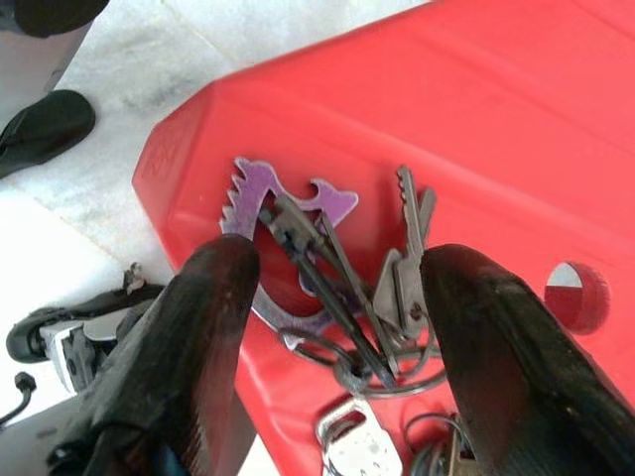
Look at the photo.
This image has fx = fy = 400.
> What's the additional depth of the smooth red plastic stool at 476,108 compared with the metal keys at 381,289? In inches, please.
1.0 inches.
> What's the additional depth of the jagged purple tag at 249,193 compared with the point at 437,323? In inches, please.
1.2 inches.
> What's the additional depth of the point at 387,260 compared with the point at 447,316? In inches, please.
1.7 inches.
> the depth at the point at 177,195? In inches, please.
4.8 inches.
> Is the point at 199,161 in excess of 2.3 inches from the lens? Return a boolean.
True
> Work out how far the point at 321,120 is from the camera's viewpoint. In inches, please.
5.2 inches.
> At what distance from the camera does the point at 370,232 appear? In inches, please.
5.2 inches.
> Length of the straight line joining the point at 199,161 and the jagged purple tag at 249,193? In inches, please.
0.7 inches.
